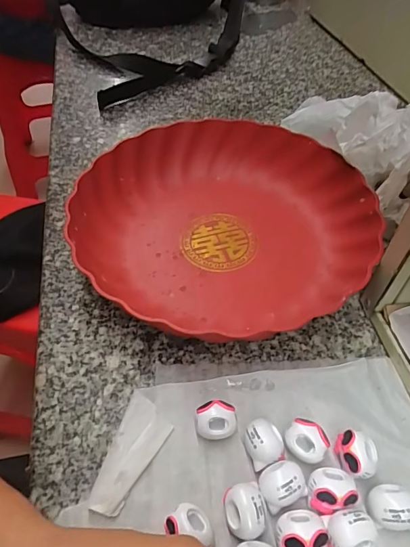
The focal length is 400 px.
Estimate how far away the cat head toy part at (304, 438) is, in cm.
23.7
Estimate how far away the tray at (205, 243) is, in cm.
35.1
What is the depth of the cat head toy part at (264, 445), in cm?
23.8
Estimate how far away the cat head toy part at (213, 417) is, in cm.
24.6
